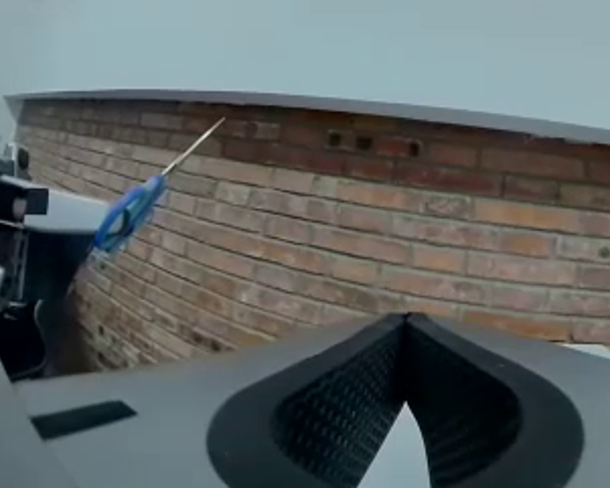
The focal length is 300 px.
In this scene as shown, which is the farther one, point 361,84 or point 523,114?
point 361,84

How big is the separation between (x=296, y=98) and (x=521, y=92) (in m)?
0.459

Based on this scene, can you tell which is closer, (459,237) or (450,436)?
(450,436)

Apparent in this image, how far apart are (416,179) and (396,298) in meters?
0.270

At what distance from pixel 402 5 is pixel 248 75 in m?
0.380

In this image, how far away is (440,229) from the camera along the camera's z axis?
617 mm

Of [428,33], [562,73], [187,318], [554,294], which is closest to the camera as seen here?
[562,73]

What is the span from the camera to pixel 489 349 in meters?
0.079

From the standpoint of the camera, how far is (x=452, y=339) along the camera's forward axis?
88mm

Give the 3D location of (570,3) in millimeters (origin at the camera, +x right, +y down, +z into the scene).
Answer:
(493, -460, 319)

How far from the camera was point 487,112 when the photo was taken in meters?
0.430

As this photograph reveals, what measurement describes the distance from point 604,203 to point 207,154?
3.384ft

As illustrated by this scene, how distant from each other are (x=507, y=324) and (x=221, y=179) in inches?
31.43

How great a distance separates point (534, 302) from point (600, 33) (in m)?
0.587

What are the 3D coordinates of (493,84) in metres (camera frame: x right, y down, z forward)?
(0.322, -0.277, 0.418)

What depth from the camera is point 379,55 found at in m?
0.513

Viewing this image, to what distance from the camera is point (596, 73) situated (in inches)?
12.65

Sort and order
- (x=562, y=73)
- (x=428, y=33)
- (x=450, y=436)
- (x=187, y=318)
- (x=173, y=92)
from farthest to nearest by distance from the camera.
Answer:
1. (x=187, y=318)
2. (x=173, y=92)
3. (x=428, y=33)
4. (x=562, y=73)
5. (x=450, y=436)

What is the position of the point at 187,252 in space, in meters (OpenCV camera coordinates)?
(-0.338, 0.030, 0.941)

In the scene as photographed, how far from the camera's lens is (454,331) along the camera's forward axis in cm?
9.3

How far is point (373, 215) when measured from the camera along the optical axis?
0.684m

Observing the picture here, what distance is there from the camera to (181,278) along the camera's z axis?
3.140 ft

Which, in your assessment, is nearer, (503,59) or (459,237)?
(503,59)
